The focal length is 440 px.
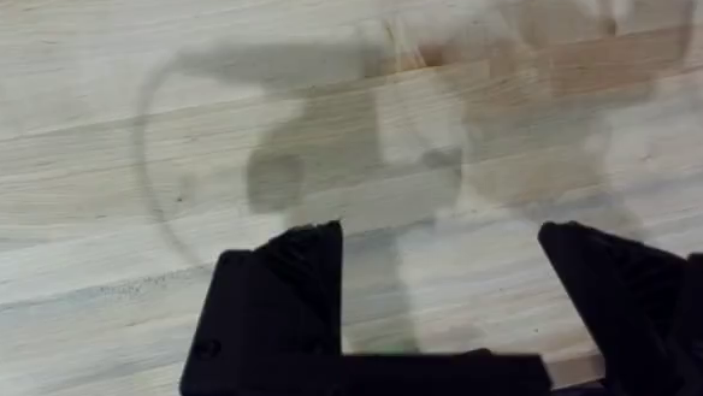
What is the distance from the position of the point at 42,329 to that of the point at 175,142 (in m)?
0.209

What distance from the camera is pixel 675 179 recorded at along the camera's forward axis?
0.451 metres

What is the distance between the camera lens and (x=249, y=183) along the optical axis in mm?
387

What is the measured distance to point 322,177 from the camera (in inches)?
15.60

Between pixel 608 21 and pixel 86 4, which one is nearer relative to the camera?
pixel 86 4

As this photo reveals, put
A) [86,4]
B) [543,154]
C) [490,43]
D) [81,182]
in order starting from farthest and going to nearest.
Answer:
[543,154], [490,43], [81,182], [86,4]

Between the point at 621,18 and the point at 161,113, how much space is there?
16.48 inches

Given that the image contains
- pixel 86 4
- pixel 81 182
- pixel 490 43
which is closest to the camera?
pixel 86 4

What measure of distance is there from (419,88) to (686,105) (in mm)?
270

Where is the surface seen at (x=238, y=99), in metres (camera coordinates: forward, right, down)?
(0.371, -0.096, -0.084)

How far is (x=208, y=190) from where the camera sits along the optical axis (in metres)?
0.383

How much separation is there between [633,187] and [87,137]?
51.1 centimetres

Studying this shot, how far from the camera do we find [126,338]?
40.1 centimetres

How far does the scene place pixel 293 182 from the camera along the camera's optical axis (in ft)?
1.289

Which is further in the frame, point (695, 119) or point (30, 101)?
point (695, 119)

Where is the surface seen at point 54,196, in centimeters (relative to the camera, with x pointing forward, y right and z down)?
(36.5, -25.1, -0.1)

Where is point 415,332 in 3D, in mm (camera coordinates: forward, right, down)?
(444, 65, 136)

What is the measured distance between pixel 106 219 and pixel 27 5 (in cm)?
17.7

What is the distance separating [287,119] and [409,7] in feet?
0.463

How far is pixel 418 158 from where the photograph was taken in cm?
40.6

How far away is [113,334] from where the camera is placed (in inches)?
15.67

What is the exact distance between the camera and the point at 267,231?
0.400 metres

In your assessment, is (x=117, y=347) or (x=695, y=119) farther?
(x=695, y=119)
